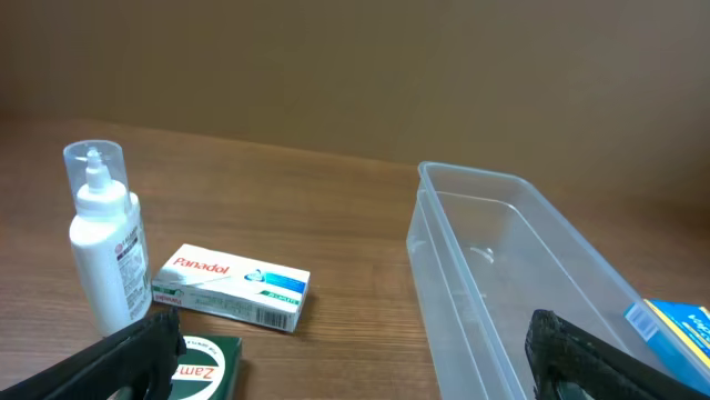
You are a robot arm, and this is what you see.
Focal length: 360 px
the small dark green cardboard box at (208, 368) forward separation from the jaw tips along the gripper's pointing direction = 86mm.
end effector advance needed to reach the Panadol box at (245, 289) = 156mm.
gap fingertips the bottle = 199mm.
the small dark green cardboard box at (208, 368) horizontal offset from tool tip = 93mm to the left.
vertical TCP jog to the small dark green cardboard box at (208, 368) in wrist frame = 123mm down.
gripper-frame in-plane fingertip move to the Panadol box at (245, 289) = 88mm to the left; 118mm down.
